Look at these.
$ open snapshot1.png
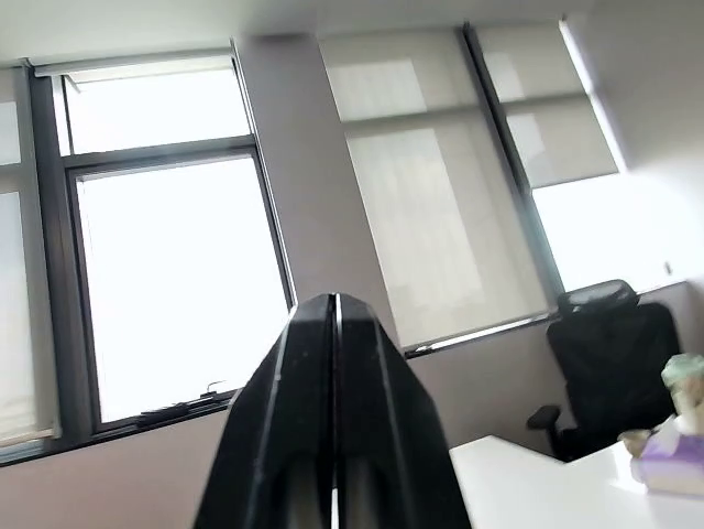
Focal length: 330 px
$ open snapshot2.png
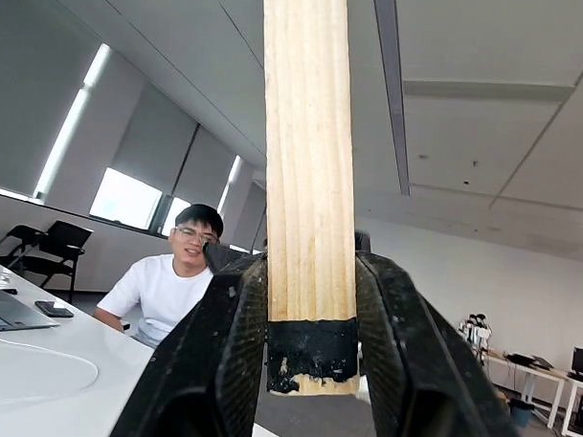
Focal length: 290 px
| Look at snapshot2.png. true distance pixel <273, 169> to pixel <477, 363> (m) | 0.074 |
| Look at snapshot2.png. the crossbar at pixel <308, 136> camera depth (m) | 0.096 |
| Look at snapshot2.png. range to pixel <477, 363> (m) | 0.052 |
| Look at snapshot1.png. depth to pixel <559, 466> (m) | 0.754 |
